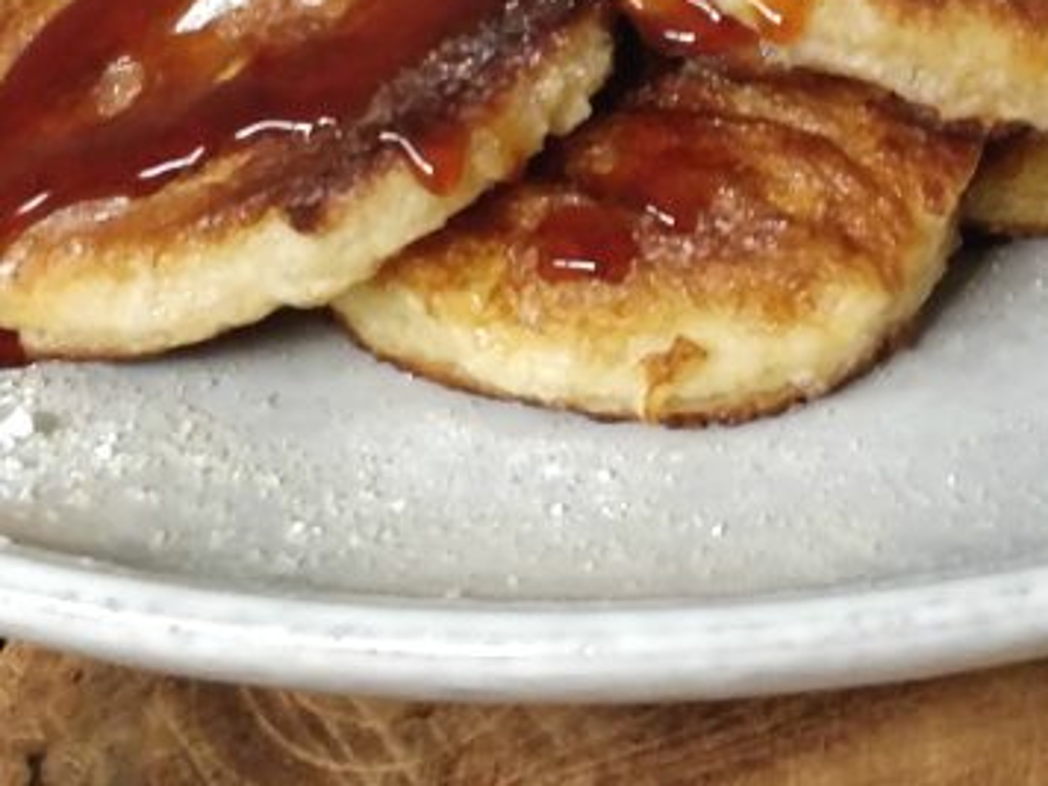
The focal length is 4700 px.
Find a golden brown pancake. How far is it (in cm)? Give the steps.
Position in the image: (687, 254)
Edges: (357, 337), (969, 172)
Span in the image = sqrt((969 - 357)^2 + (337 - 172)^2) = 634 px
True span: about 6.4 cm
Depth = focal length * true span / span in the image = 4700 * 6.4 / 634 = 47.4 cm
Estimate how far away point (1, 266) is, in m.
0.474
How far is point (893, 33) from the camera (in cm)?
48.4
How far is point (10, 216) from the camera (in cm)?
47.7
